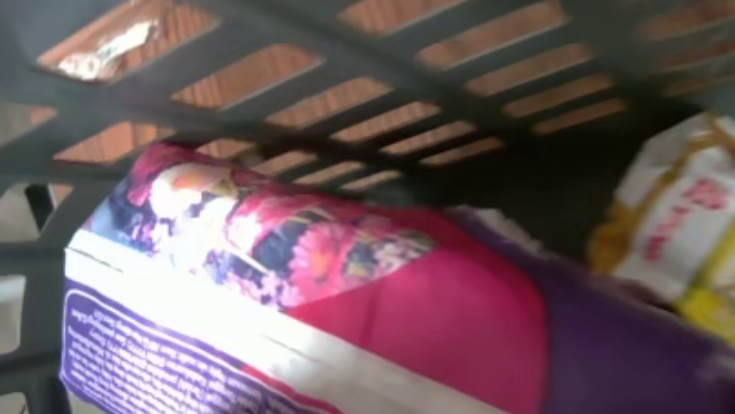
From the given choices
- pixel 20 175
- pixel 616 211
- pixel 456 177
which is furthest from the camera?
pixel 456 177

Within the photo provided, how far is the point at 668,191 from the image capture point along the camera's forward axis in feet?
0.443

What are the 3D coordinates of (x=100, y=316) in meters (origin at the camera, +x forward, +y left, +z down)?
(0.110, 0.047, 0.020)

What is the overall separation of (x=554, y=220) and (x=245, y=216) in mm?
118

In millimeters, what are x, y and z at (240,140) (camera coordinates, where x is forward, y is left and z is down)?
(134, 27, -14)

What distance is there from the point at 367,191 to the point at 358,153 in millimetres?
44

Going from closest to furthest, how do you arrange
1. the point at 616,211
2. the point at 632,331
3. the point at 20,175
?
the point at 632,331, the point at 20,175, the point at 616,211

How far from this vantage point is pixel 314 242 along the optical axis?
91mm

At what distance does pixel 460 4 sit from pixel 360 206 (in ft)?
0.115

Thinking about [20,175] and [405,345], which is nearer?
[405,345]

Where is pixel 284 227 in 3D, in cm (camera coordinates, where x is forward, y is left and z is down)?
(9.5, 1.3, 0.3)

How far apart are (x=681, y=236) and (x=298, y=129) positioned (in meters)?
0.092

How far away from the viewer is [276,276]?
0.092 m

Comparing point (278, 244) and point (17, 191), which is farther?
point (17, 191)

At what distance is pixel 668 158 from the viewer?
0.138 metres

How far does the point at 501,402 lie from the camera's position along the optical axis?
0.230 ft

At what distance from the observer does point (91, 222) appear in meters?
0.116

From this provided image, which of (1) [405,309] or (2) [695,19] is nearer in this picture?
(1) [405,309]

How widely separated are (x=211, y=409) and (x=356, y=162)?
0.090 metres

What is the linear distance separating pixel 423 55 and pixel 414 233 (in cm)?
3.6

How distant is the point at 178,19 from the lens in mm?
83

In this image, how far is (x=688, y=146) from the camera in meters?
0.135

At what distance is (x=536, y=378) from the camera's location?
69mm
